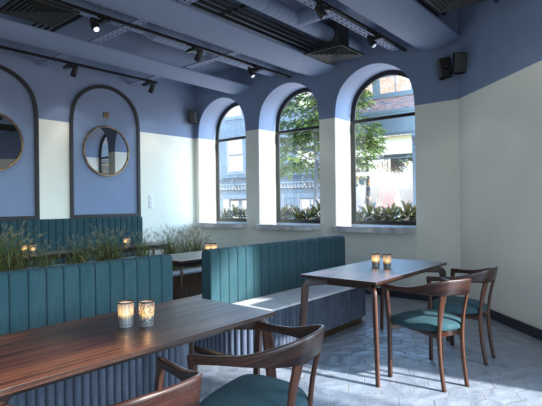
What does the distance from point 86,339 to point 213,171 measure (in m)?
7.75

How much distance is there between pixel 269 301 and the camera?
430 cm

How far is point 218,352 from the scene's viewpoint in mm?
4063

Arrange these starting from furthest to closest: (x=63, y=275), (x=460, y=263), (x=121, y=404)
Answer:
(x=460, y=263), (x=63, y=275), (x=121, y=404)

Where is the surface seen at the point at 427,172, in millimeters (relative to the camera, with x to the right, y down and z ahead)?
(2121, -413, 6366)

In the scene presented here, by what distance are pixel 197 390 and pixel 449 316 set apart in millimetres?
2557

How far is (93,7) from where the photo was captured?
5.47 metres

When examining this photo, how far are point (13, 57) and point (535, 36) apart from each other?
674cm

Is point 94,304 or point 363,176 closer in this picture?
point 94,304

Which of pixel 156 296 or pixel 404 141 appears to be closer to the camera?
pixel 156 296

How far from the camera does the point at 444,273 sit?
14.8 ft

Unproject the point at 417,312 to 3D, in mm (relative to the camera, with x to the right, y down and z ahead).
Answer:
(1135, 848, 3626)

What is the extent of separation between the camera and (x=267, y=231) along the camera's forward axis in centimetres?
823

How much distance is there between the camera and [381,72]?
24.0 feet

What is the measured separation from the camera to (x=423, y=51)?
639cm

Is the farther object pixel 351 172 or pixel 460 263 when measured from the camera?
pixel 351 172

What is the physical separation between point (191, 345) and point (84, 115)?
19.2ft

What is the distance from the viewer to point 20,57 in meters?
6.91

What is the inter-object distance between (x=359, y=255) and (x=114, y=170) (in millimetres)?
4351

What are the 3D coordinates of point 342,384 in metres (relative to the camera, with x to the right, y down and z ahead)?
(0.53, 1.34, 3.47)

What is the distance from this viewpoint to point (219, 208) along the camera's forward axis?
9.71 meters

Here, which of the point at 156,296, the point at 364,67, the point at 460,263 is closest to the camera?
the point at 156,296

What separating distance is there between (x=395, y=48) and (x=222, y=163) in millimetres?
4364
